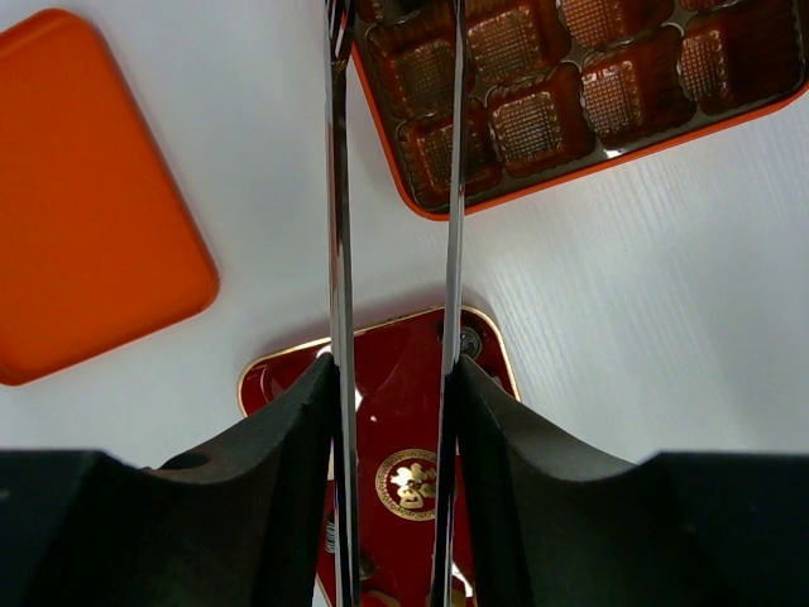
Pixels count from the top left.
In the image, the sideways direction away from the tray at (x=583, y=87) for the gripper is left.
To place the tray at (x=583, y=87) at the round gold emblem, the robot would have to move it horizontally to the left in the image.
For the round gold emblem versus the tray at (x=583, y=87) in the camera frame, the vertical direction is down.
